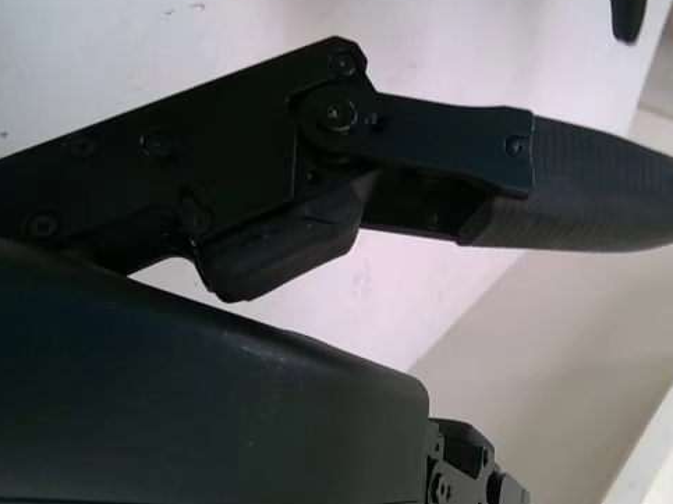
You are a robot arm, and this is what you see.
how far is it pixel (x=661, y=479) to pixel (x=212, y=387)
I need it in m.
0.584 m
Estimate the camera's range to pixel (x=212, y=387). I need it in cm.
6.4 cm
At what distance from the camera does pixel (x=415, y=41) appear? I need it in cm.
36.9 cm
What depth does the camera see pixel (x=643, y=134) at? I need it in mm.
778 mm
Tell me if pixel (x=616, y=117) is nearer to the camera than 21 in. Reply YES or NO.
NO
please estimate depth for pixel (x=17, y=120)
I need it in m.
0.232 m
